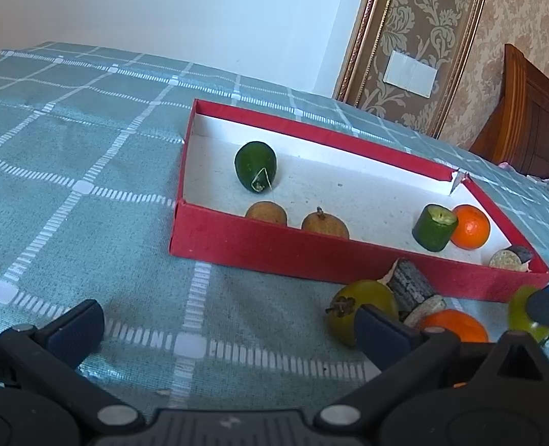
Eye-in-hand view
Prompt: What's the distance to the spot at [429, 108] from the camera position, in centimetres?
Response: Approximately 99.5 centimetres.

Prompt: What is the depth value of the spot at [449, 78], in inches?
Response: Approximately 37.8 inches.

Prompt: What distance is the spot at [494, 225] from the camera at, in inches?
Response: Approximately 13.7 inches.

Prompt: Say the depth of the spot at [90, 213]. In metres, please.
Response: Approximately 0.202 metres.

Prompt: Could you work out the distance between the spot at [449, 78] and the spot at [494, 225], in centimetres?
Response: Approximately 79.2 centimetres.

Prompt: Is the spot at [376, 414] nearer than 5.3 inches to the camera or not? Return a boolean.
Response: True

